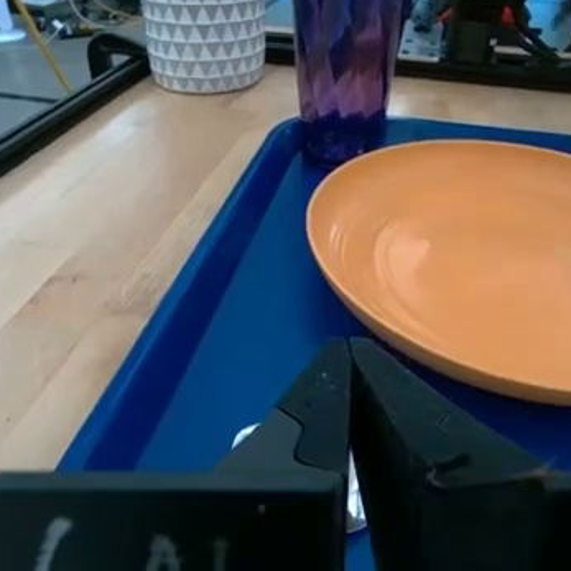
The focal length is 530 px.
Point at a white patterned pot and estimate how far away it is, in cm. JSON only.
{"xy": [204, 12], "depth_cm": 53.1}
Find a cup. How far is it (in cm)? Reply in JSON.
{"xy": [348, 9], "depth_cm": 36.4}
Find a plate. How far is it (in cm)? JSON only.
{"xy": [538, 273], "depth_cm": 33.9}
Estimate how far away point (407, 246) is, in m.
0.357
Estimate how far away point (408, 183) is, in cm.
38.9
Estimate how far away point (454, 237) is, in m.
0.368
